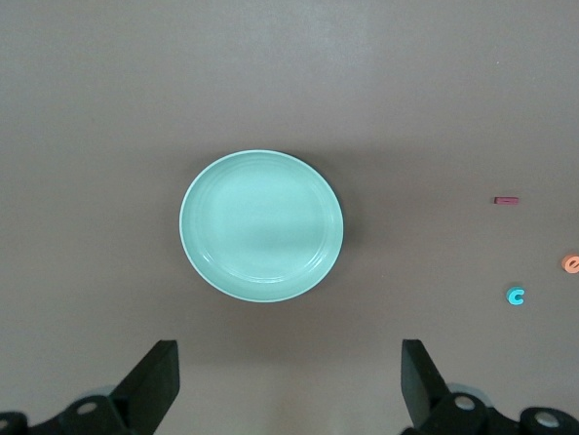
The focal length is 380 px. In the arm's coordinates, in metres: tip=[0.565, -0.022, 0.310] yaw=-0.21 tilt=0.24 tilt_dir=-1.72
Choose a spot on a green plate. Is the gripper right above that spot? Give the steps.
Green plate: pixel (260, 216)
Where the gripper would land: (301, 174)
Offset right in the image: about -0.053 m
Offset up in the image: about -0.054 m
Image right, in the arm's axes = (cos(yaw), sin(yaw)) = (cos(-0.21), sin(-0.21)) = (0.978, -0.208)
Image up, in the arm's axes = (-sin(yaw), cos(yaw)) = (0.208, 0.978)
Move = offset right * image right + offset up * image up = -0.053 * (0.978, -0.208) + (-0.054) * (0.208, 0.978) = (-0.063, -0.042) m
Goal = tip + move = (0.565, -0.022) + (-0.063, -0.042) = (0.502, -0.064) m
Length of the move = sqrt((-0.063)^2 + (-0.042)^2) = 0.076 m
Lined up (within 0.02 m)? 0.076 >= 0.02, so no
